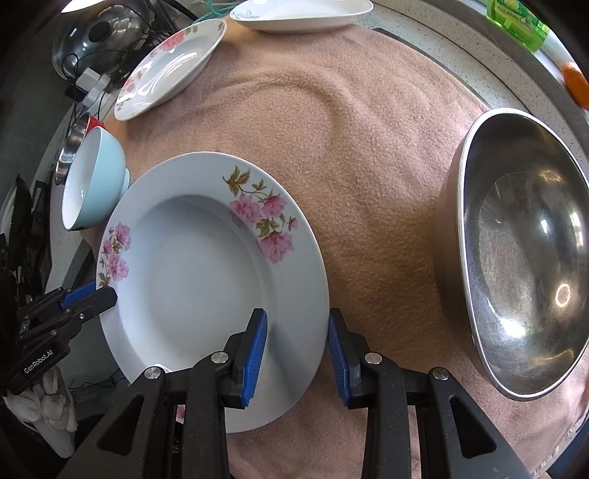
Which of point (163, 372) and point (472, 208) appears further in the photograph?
point (472, 208)

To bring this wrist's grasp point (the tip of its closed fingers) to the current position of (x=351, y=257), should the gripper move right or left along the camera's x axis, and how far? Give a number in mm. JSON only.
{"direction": "right", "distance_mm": 32}

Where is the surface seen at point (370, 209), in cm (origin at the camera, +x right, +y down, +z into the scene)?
(4.6, -2.9, 13.3)

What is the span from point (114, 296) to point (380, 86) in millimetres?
282

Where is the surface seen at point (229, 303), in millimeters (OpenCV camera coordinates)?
(-44, 32, 145)

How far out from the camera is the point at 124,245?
0.499ft

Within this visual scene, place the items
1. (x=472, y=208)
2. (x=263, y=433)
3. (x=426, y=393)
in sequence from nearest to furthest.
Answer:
(x=426, y=393), (x=472, y=208), (x=263, y=433)

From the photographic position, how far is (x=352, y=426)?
0.127m

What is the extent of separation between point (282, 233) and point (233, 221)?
0.118 ft

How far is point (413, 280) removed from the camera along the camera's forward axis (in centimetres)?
12.5

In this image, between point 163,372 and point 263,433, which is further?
point 263,433

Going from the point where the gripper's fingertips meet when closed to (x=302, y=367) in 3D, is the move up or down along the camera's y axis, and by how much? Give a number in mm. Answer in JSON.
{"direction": "down", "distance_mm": 24}

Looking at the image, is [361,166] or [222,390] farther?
[361,166]

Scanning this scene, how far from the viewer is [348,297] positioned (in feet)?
0.435

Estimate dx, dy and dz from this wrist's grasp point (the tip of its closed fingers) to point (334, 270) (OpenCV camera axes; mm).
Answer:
(22, -28, 6)

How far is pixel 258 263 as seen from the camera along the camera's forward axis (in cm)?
13.5

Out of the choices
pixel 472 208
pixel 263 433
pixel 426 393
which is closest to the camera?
pixel 426 393

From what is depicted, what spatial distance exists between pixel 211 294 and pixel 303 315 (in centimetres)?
7.0

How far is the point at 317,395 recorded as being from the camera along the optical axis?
13.4cm

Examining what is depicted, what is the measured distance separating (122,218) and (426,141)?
24.7 centimetres

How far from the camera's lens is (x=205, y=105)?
0.171 metres

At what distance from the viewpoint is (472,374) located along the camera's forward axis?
0.365ft

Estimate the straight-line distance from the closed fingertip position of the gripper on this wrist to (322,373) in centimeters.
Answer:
4.3

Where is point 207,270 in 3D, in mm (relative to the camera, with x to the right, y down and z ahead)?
(-61, 10, 150)

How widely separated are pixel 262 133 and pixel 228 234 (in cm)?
8.4

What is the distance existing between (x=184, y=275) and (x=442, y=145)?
21.5cm

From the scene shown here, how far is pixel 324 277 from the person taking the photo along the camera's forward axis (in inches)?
4.53
